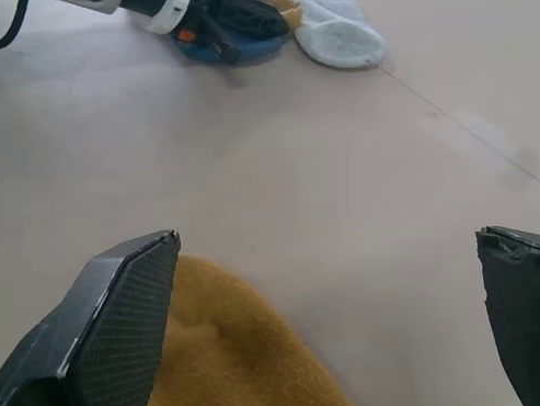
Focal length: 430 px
<question>Compute the depth difference, point 161,127 minus point 230,339. [inches] Format: JSON</question>
<answer>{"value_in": 4.0}</answer>
<question>Judging by depth only, is point 335,330 nearer to the viewer than point 340,151? Format: JSON</question>
<answer>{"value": true}</answer>
<question>From the camera's viewpoint, is point 398,153 closer in than point 341,360? Format: JSON</question>
<answer>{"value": false}</answer>
<question>What's the depth of point 279,96 in this frame, in inches? Format: JSON</question>
<answer>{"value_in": 12.1}</answer>
